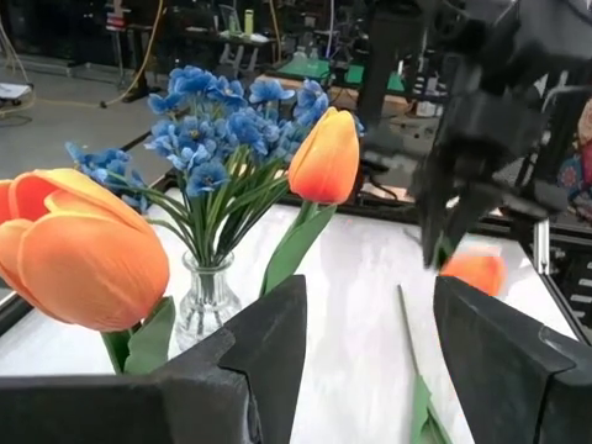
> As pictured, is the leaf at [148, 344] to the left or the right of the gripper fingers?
Left
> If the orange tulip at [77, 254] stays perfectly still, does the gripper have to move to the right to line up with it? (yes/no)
No
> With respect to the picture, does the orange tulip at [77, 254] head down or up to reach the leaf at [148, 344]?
Down
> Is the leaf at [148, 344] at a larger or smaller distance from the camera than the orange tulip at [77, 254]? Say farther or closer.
Farther
